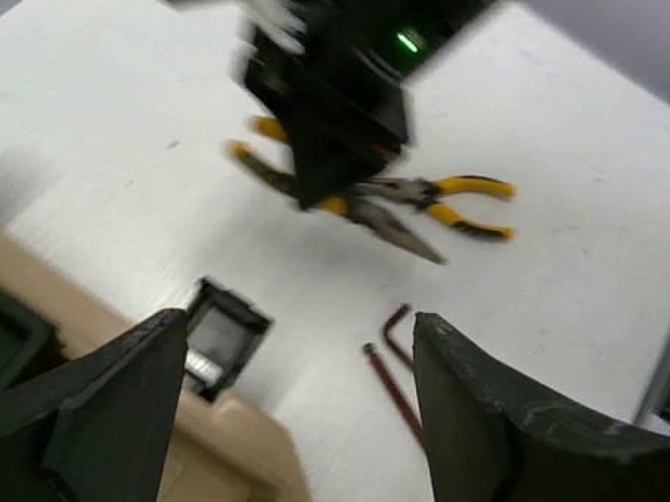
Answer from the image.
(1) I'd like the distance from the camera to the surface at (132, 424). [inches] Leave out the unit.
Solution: 4.2
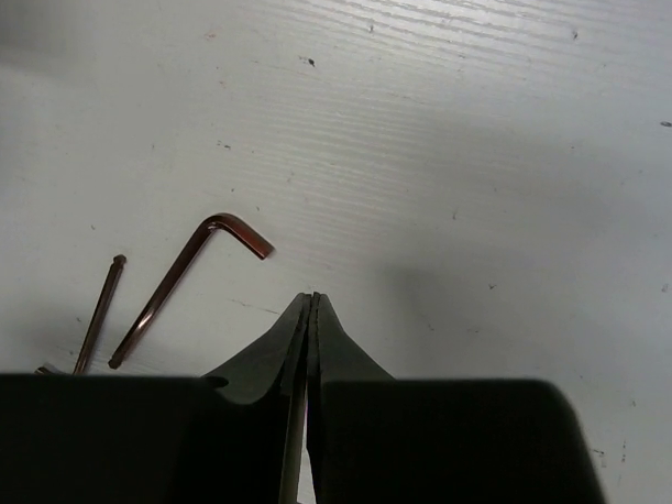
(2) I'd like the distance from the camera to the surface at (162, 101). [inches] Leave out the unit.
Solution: 8.8
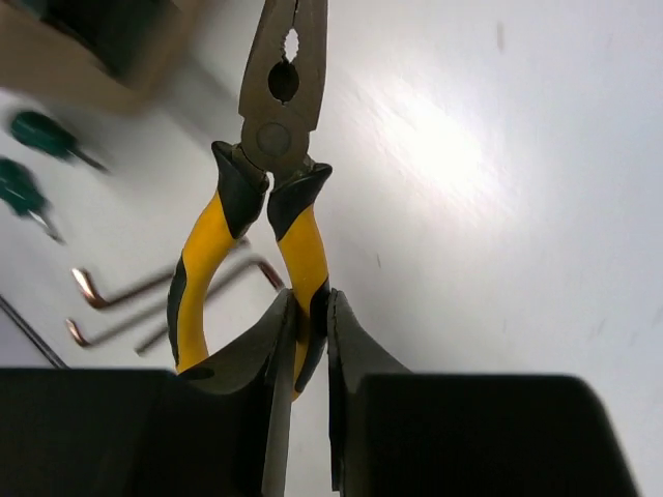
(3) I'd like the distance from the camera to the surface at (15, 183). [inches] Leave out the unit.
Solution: 14.5
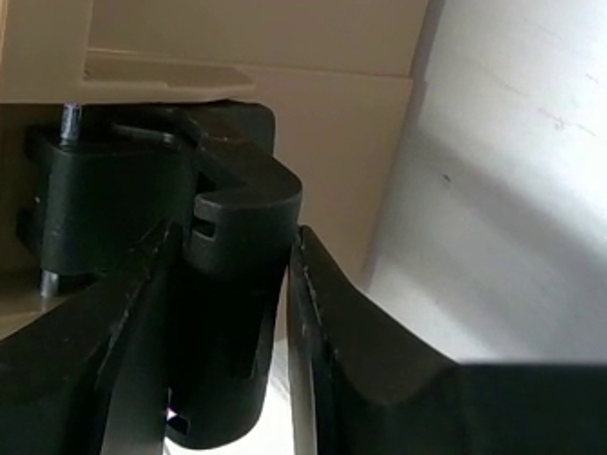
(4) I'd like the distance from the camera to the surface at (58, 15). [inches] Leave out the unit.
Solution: 5.1
